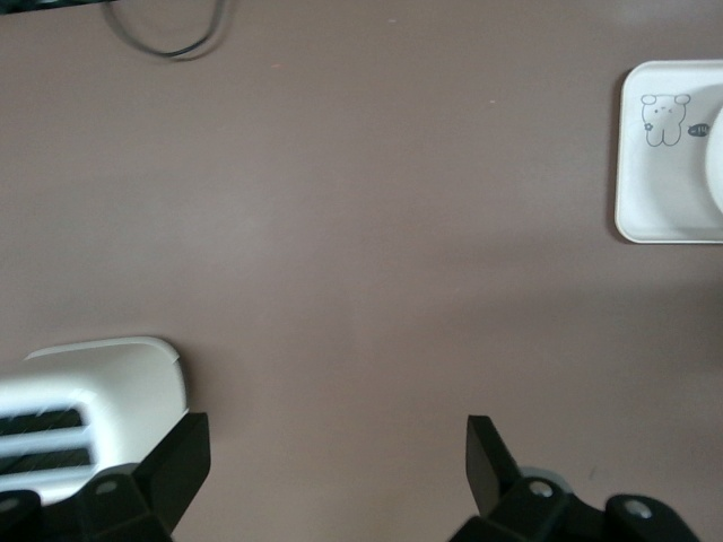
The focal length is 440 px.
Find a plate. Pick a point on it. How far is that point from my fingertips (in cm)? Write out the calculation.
Where the fingertips would meet: at (337, 441), depth ≈ 16.4 cm
Plate: at (671, 130), depth ≈ 54.2 cm
Forward = object depth - fingertip depth = 54.2 - 16.4 = 37.8 cm
Right of the fingertips ≈ 39.3 cm
Down from the fingertips ≈ -24.4 cm
Distance = √(forward² + right² + down²) = √(37.8² + 39.3² + (-24.4)²) = 59.7 cm
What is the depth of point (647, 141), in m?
0.54
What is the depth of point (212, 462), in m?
0.60
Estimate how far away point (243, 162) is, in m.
0.56
